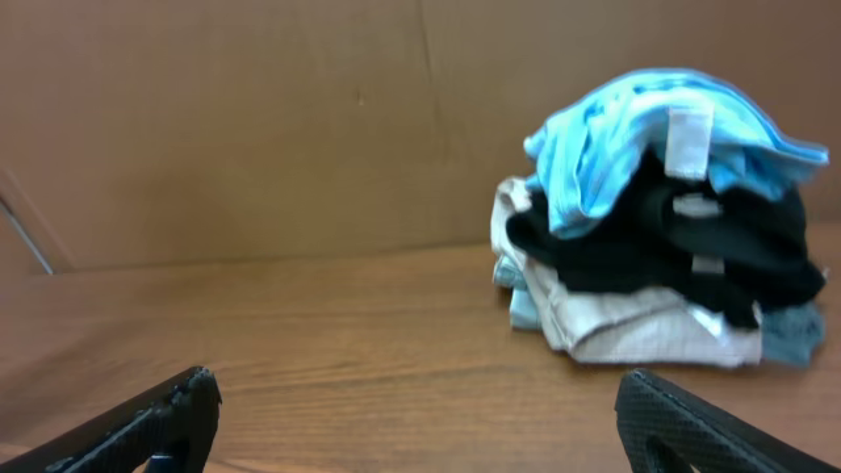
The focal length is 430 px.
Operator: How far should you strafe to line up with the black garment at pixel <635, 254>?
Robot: 6.9 inches to the right
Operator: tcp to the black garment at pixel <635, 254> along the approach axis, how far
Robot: 9.3 inches
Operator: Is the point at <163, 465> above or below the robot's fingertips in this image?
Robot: below
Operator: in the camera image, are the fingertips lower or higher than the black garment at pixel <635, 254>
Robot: lower
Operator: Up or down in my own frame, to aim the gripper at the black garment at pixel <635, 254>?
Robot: down
